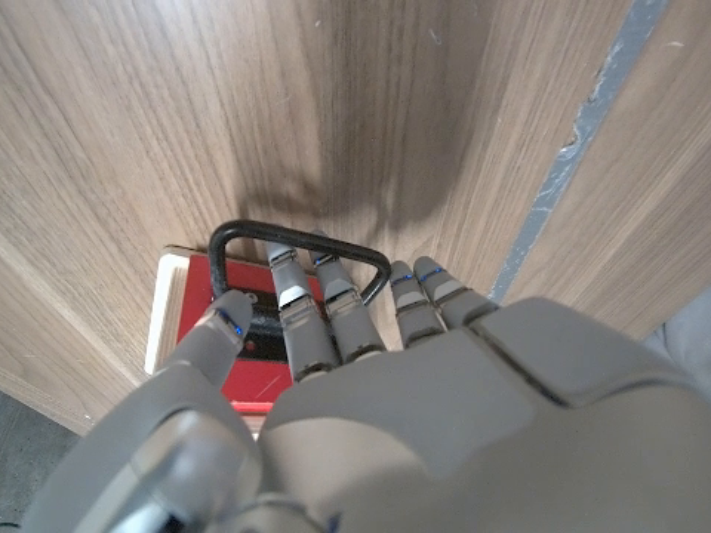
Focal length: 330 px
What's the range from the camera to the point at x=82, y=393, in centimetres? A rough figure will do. 30 centimetres
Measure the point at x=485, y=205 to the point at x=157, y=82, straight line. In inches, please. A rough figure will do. 8 inches
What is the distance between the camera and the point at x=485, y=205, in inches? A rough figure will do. 10 inches
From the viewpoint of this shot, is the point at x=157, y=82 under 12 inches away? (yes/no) yes
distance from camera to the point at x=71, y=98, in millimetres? 139 millimetres
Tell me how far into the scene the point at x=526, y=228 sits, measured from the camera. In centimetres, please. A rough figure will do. 27 centimetres
